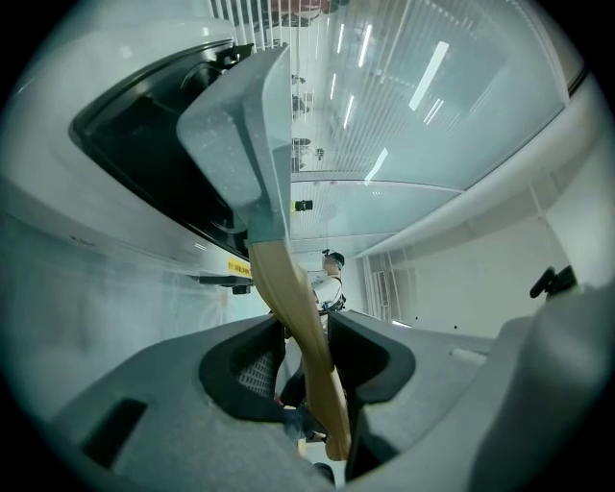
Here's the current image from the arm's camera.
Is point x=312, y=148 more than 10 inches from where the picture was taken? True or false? True.
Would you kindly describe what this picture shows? A fisheye view from a gripper shows an axe-like tool in front of its dark jaws, with a person in a cap and bright ceiling lights in the background.
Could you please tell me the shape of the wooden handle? Long and gently curved
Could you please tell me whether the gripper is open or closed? Partly open
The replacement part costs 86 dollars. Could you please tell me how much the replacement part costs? The replacement part costs 86 dollars.
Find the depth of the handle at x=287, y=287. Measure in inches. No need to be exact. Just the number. 3
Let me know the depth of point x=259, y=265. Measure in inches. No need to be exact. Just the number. 3
